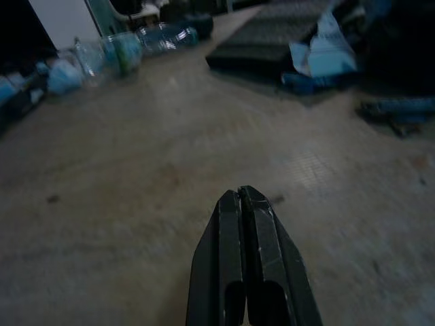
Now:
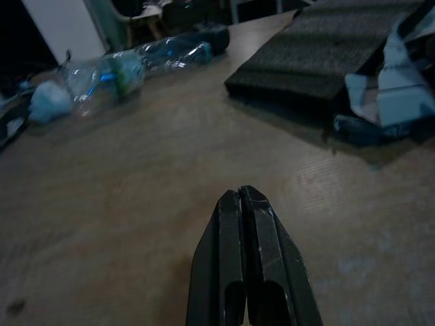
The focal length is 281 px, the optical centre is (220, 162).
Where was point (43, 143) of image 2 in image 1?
[61, 107]
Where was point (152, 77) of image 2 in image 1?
[148, 58]
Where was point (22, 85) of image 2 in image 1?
[38, 65]
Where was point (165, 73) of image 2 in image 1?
[159, 53]
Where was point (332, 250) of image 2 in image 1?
[266, 150]
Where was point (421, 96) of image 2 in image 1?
[344, 56]
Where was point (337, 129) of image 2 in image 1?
[284, 83]
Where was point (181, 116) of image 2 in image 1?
[171, 83]
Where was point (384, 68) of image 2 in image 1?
[317, 36]
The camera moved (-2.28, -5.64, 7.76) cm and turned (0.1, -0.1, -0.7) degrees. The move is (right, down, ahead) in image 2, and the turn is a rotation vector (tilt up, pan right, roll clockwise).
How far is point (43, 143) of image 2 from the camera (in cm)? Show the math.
Same point in image 1: (61, 107)
Lens distortion: small
With the camera's turn undone = (61, 107) rotated by (-0.1, 0.1, 0.7) degrees = (62, 106)
Shift in y = 106 - 143 = -37 px
Pixels from centre = 106 - 162 = -56 px
Depth = (focal length · move down - pixels from centre · move ahead) / shift = (281 · (-5.64) - (-56) · 7.76) / (-37) = (-1584.84 - (-434.56)) / (-37) = -1150.28 / (-37) = 31.1 cm
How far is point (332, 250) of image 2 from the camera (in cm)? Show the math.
Same point in image 1: (266, 150)
Lens distortion: small
With the camera's turn undone = (266, 150) rotated by (-0.1, 0.1, 0.7) degrees = (267, 151)
Shift in y = 151 - 250 = -99 px
Pixels from centre = 151 - 162 = -11 px
Depth = (focal length · move down - pixels from centre · move ahead) / shift = (281 · (-5.64) - (-11) · 7.76) / (-99) = (-1584.84 - (-85.36)) / (-99) = -1499.48 / (-99) = 15.1 cm
